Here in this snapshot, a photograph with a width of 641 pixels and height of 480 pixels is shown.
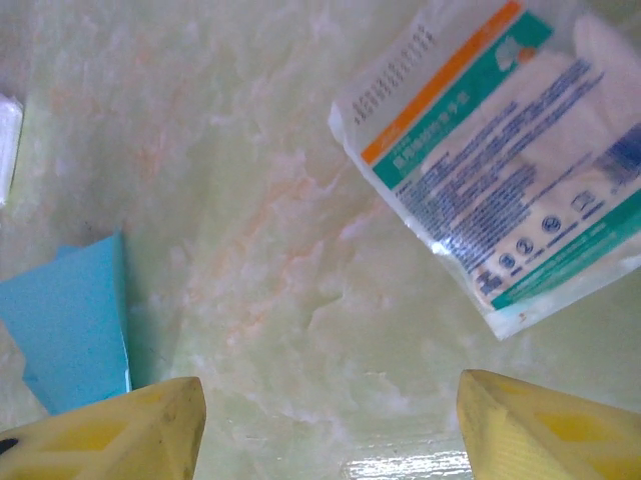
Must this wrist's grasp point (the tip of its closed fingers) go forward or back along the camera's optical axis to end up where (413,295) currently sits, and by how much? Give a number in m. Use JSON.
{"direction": "forward", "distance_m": 0.075}

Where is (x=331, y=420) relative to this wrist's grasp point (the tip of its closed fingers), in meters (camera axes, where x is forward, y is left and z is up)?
(0.098, -0.002, -0.052)

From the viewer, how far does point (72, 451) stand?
0.202ft

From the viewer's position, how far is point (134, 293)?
0.272 meters

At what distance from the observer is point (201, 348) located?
23.8 centimetres

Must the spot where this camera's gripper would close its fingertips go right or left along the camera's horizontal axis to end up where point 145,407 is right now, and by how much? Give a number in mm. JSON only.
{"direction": "left", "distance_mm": 36}

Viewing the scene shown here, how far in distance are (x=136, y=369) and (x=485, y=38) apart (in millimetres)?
286

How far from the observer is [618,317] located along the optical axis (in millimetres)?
131

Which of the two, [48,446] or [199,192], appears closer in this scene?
[48,446]

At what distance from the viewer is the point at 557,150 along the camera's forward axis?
0.129 m

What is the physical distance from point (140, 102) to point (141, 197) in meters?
0.065

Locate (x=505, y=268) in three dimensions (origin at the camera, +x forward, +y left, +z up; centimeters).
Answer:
(14.2, -6.6, -1.0)

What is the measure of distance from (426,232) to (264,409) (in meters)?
0.132

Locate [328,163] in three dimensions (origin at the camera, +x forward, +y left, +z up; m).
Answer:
(0.189, -0.002, 0.037)

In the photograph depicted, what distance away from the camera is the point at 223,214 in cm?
22.6

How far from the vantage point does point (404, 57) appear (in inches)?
6.38

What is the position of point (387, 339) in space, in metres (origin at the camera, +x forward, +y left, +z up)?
(0.175, -0.029, -0.044)

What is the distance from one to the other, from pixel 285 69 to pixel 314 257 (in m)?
0.099

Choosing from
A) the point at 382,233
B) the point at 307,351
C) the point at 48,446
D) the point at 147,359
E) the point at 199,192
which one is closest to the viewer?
the point at 48,446

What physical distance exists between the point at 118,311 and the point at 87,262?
0.040 meters

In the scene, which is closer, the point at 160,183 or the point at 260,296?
the point at 260,296

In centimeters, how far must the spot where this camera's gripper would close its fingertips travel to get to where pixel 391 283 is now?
8.7

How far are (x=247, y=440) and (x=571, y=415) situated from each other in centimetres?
19.2

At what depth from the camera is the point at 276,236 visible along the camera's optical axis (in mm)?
206

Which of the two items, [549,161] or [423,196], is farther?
[423,196]

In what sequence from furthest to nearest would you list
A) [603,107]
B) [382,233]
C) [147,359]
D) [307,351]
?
[147,359] > [307,351] > [382,233] > [603,107]

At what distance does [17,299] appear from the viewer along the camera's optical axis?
0.266 meters
